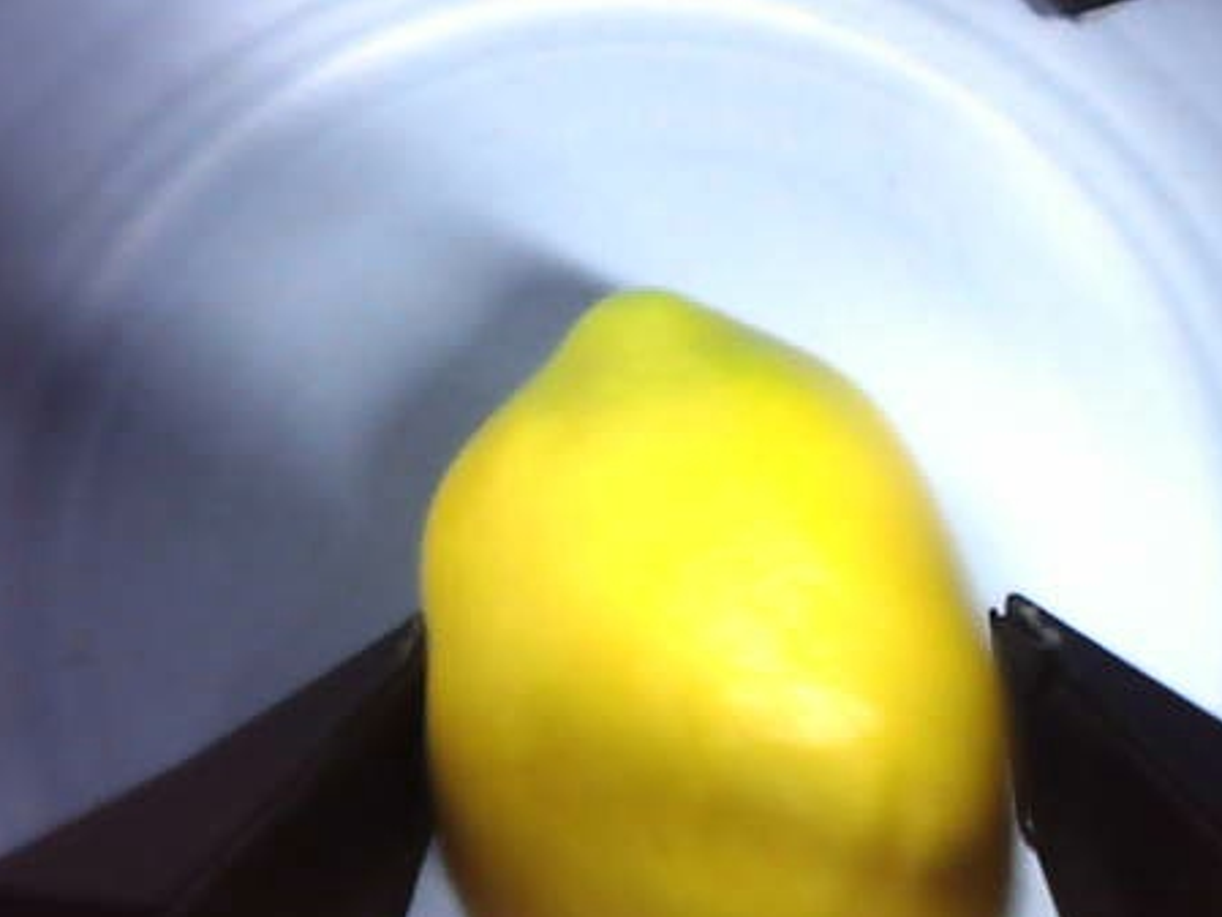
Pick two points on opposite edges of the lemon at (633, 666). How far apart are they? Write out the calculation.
True span ≈ 5.1 cm
Edge pixels: (425, 666), (994, 666)
Apparent span = 994 - 425 = 569 px
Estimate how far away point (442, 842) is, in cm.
11.1
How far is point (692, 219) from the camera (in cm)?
17.8
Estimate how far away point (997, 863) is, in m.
0.106
